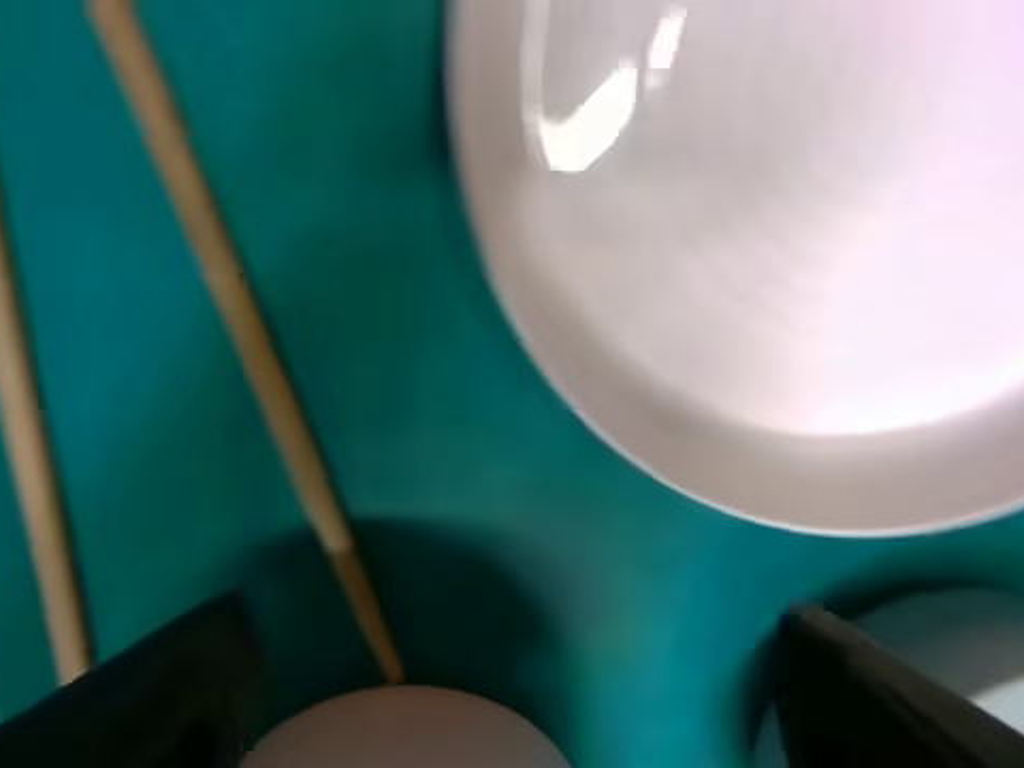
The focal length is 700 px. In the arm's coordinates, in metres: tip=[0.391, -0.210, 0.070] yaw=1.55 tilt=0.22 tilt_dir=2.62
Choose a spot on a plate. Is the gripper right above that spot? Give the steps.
Plate: pixel (837, 205)
Going straight down, the gripper lands at: (483, 449)
Error right in the image: about 0.074 m
Error up in the image: about 0.058 m
Image right, in the arm's axes = (cos(yaw), sin(yaw)) = (cos(1.55), sin(1.55)) = (0.021, 1.000)
Image up, in the arm's axes = (-sin(yaw), cos(yaw)) = (-1.000, 0.021)
Move = error right * image right + error up * image up = 0.074 * (0.021, 1.000) + 0.058 * (-1.000, 0.021) = (-0.056, 0.075) m
New position = tip + move = (0.391, -0.210) + (-0.056, 0.075) = (0.335, -0.135) m
Distance to move = sqrt((-0.056)^2 + 0.075^2) = 0.094 m
Lined up (within 0.02 m)? 0.094 >= 0.02, so no
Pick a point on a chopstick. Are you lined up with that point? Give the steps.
Chopstick: pixel (124, 43)
Going straight down, the gripper lands at: (483, 449)
Error right in the image: about -0.069 m
Error up in the image: about 0.086 m
Image right, in the arm's axes = (cos(yaw), sin(yaw)) = (cos(1.55), sin(1.55)) = (0.021, 1.000)
Image up, in the arm's axes = (-sin(yaw), cos(yaw)) = (-1.000, 0.021)
Move = error right * image right + error up * image up = -0.069 * (0.021, 1.000) + 0.086 * (-1.000, 0.021) = (-0.087, -0.067) m
New position = tip + move = (0.391, -0.210) + (-0.087, -0.067) = (0.304, -0.277) m
Distance to move = sqrt((-0.087)^2 + (-0.067)^2) = 0.110 m
Lined up (within 0.02 m)? 0.110 >= 0.02, so no
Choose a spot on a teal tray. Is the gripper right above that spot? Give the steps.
Teal tray: pixel (585, 596)
Going straight down, the gripper lands at: (483, 449)
Error right in the image: about 0.026 m
Error up in the image: about -0.040 m
Image right, in the arm's axes = (cos(yaw), sin(yaw)) = (cos(1.55), sin(1.55)) = (0.021, 1.000)
Image up, in the arm's axes = (-sin(yaw), cos(yaw)) = (-1.000, 0.021)
Move = error right * image right + error up * image up = 0.026 * (0.021, 1.000) + (-0.040) * (-1.000, 0.021) = (0.041, 0.025) m
New position = tip + move = (0.391, -0.210) + (0.041, 0.025) = (0.432, -0.185) m
Distance to move = sqrt(0.041^2 + 0.025^2) = 0.048 m
Lined up (within 0.02 m)? 0.048 >= 0.02, so no
